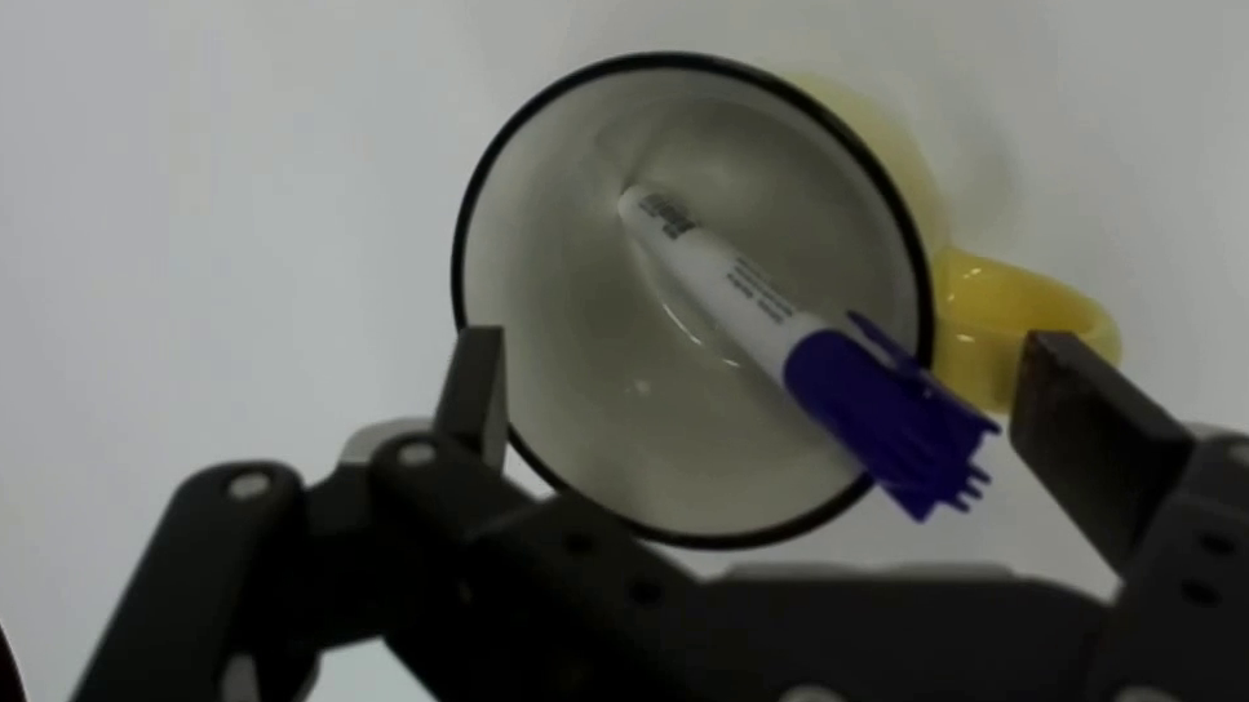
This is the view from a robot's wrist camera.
1. How wide is the blue cap seen at x=912, y=431 from the gripper's point of view? Round it.
Approximately 2 centimeters.
2. Straight-line distance, the yellow cup seen at x=999, y=302 to the blue cap seen at x=912, y=431? Round it.
Somewhere around 7 centimeters.
3. Which of these is closer to the viewer: the yellow cup seen at x=999, y=302 or the blue cap seen at x=912, y=431?
Pretty sure it's the blue cap.
